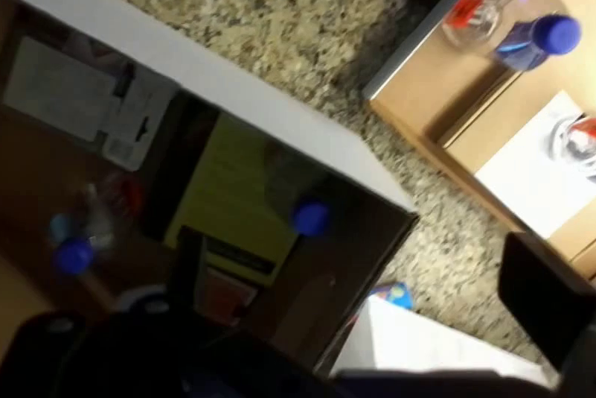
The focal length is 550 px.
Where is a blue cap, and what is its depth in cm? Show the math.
Position in the image: (558, 32)
Endpoints: (556, 14), (556, 54)
Apparent size = 54 - 14 = 40 px
Actual size ≈ 3.0 cm
Distance from the camera = focal length × actual size / apparent size = 550 × 3.0 / 40 = 41.2 cm
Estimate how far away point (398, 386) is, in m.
0.096
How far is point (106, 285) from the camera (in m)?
0.667
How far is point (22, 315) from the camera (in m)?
0.550
